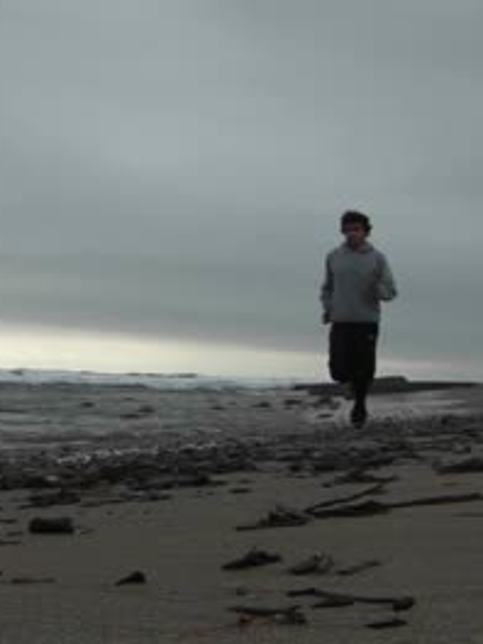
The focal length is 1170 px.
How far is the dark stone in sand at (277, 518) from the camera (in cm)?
443.4
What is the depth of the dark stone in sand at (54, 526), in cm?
485.2
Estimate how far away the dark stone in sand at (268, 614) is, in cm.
267.2
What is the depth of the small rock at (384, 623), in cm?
246.6
